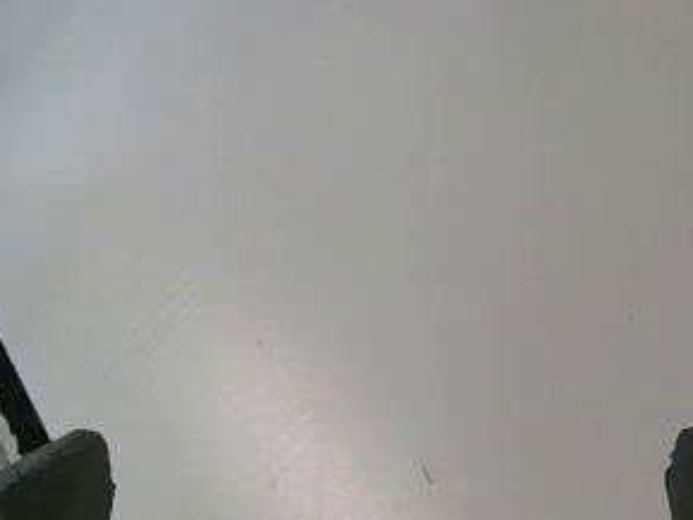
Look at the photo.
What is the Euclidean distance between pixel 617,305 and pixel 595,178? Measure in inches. 2.3 in
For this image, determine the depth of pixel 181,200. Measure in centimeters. 52.4 cm
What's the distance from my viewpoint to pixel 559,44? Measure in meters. 0.436 m
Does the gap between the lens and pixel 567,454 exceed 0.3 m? Yes
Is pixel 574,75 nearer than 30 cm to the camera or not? No
